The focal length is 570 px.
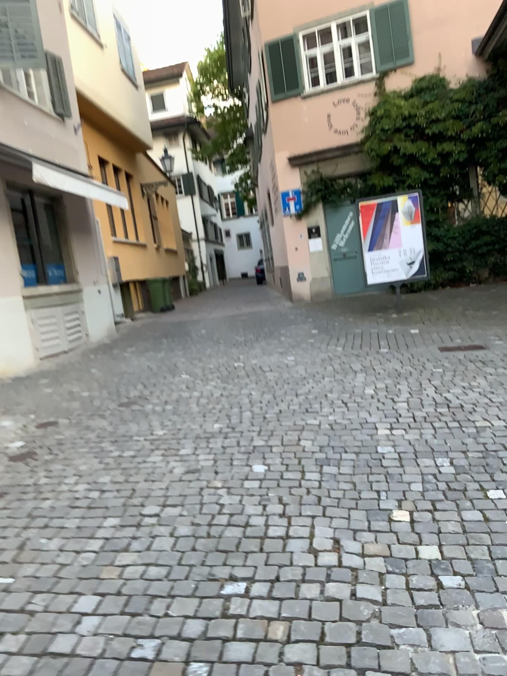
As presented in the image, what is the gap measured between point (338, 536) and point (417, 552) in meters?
0.35

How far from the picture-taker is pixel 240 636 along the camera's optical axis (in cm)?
193

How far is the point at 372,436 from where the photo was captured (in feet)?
12.6

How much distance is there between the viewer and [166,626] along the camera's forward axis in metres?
2.03

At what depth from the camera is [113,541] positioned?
2.68 m

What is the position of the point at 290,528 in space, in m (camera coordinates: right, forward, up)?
(0.18, 2.68, -0.94)

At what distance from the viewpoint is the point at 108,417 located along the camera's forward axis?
4.76 meters

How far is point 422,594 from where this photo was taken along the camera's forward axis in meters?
2.12

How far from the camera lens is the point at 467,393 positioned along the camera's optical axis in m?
4.57

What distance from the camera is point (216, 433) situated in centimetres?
414

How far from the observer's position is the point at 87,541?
2.70m

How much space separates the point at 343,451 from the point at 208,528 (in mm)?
1186

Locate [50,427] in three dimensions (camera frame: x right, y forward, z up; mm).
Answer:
(-1672, 4676, -804)

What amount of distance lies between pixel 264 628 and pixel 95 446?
8.10 ft

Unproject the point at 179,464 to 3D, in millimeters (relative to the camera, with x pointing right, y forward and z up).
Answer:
(-461, 3582, -850)

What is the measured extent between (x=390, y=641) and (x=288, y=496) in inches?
46.9

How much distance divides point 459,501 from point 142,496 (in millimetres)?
1685
